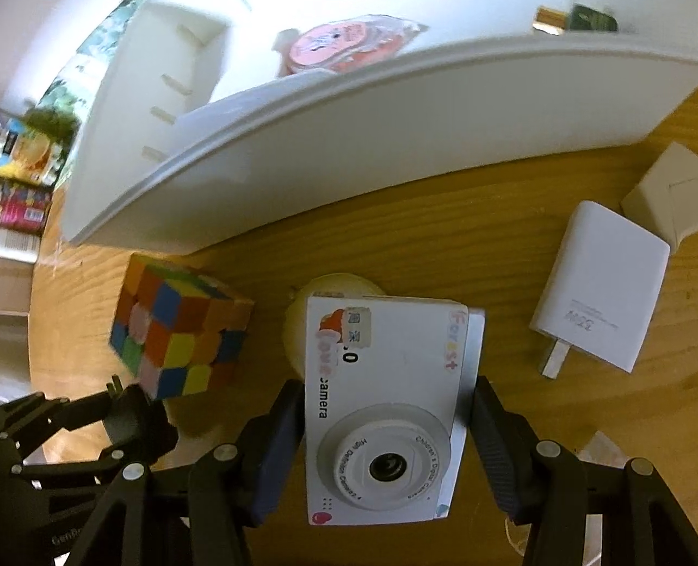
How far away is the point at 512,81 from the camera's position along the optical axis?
0.250ft

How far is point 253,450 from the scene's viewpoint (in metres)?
0.08

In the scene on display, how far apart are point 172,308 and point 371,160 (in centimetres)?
10.3

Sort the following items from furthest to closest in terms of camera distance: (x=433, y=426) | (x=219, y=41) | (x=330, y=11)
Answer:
(x=219, y=41)
(x=330, y=11)
(x=433, y=426)

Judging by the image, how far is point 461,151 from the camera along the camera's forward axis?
12.3 cm

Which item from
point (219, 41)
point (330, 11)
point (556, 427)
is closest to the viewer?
point (556, 427)

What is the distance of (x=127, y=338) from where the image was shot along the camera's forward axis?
0.472 feet

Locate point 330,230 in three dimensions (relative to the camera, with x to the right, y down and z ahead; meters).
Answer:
(-0.010, -0.027, 0.170)

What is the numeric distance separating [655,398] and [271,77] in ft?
0.90

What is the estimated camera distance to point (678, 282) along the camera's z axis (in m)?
0.10

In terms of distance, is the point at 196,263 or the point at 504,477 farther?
the point at 196,263

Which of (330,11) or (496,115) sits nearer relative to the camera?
(496,115)

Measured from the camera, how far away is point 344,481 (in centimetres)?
9.0

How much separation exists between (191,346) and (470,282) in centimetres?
13.1

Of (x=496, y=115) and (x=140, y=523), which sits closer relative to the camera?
(x=140, y=523)

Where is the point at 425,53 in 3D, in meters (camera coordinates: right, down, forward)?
(0.017, -0.056, 0.067)

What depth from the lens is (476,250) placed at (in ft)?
0.47

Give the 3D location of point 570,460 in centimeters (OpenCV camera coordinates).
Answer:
(5.2, 4.3, 6.0)

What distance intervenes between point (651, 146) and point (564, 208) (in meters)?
0.07

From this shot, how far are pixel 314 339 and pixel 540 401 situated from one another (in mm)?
104

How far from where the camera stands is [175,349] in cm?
13.6

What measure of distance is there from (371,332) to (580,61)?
0.10 metres

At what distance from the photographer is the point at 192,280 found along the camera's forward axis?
0.16 meters
